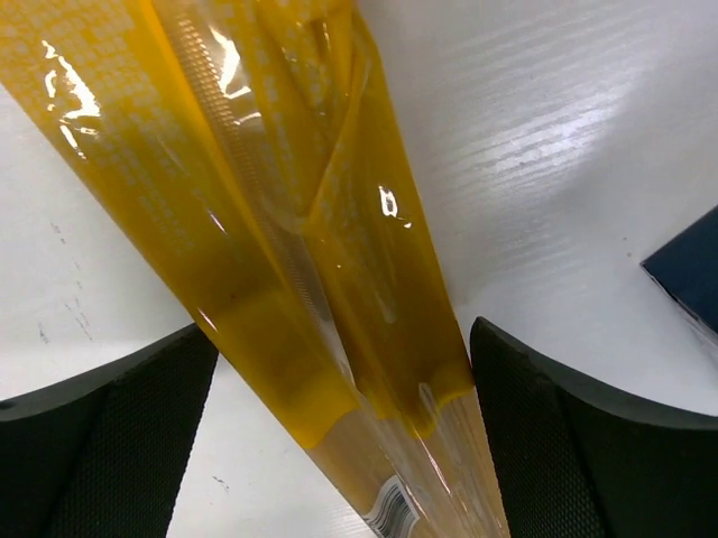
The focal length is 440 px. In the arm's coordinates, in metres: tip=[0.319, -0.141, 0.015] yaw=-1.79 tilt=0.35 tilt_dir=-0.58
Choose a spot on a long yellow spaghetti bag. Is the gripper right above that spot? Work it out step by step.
Long yellow spaghetti bag: pixel (230, 129)
Going straight down, the gripper lands at: (341, 322)
Offset right in the image ~ -0.024 m
Offset up in the image ~ 0.068 m
Image right, in the arm's axes = (cos(yaw), sin(yaw)) = (cos(-1.79), sin(-1.79)) = (-0.217, -0.976)
Image up, in the arm's axes = (-sin(yaw), cos(yaw)) = (0.976, -0.217)
Move = offset right * image right + offset up * image up = -0.024 * (-0.217, -0.976) + 0.068 * (0.976, -0.217) = (0.072, 0.009) m
Goal = tip + move = (0.319, -0.141) + (0.072, 0.009) = (0.391, -0.132) m
Distance to move = sqrt(0.072**2 + 0.009**2) = 0.073 m
Lined up (within 0.02 m)? 0.073 >= 0.02, so no
